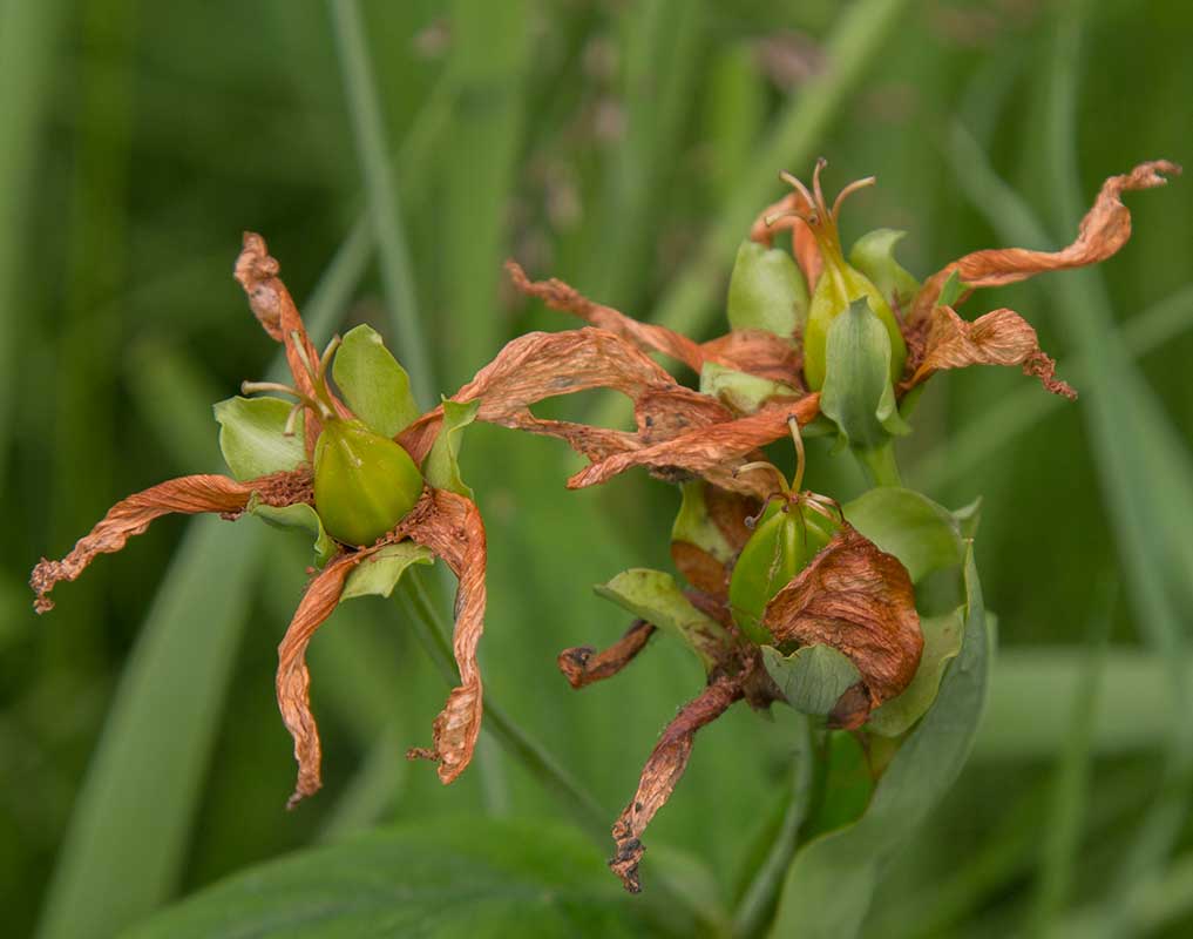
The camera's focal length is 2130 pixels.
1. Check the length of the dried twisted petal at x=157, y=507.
Roughly 2.9 cm
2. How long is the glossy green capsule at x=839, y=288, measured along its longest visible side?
Roughly 2.5 cm
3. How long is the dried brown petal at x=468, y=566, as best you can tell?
Roughly 2.6 cm
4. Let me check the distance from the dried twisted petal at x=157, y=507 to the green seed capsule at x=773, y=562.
Roughly 6.2 cm
